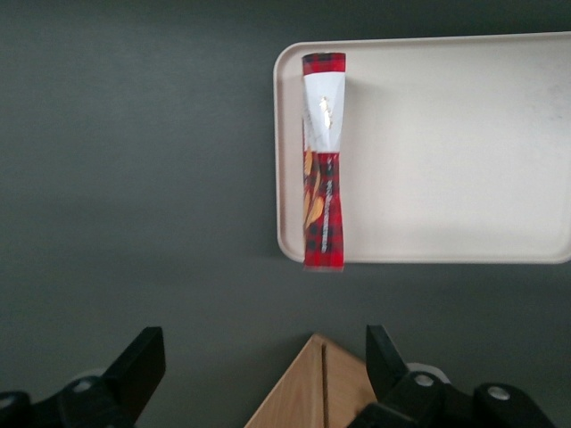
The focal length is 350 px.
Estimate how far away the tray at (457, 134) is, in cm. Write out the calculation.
Real size: about 26.3 cm
Opposite edges: (422, 39), (422, 261)
Size in pixels = 261 - 39 = 222 px
Depth = focal length * real size / size in pixels = 350 * 26.3 / 222 = 41.5 cm
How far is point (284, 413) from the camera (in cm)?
40.0
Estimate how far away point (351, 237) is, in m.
0.44
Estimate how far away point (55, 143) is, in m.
0.45
